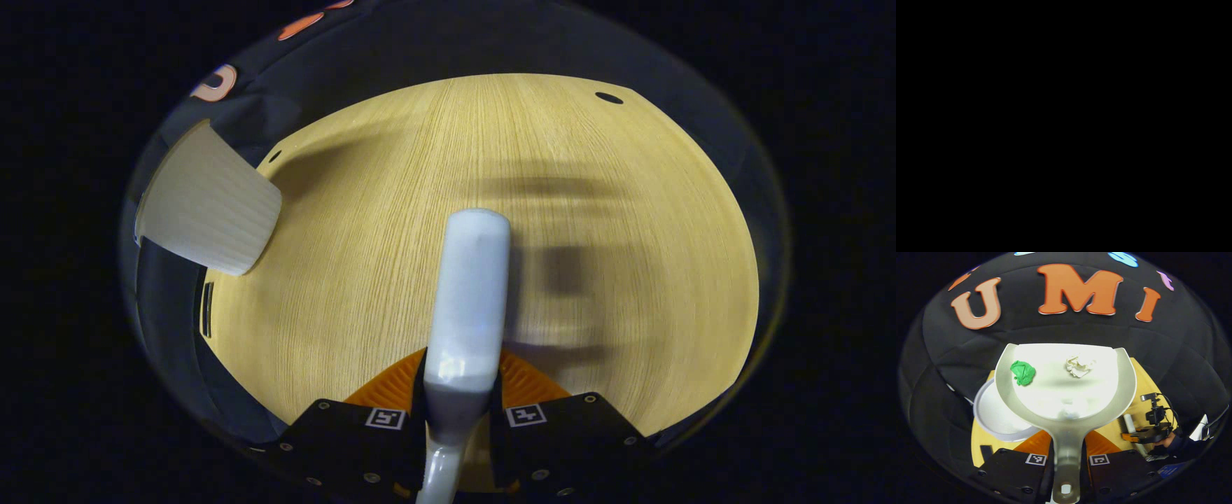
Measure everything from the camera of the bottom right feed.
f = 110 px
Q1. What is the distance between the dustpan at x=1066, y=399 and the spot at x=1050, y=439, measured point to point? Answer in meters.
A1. Around 0.071 meters.

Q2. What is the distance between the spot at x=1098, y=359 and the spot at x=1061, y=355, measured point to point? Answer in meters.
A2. Around 0.062 meters.

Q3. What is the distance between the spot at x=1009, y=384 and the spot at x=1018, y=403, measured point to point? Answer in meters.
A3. Around 0.034 meters.

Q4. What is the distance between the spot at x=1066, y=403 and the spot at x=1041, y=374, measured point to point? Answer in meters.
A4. Around 0.062 meters.

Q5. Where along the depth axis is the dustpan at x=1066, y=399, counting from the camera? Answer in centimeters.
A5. Around 15.5 centimeters.

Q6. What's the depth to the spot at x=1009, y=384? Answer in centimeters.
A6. Around 15.0 centimeters.

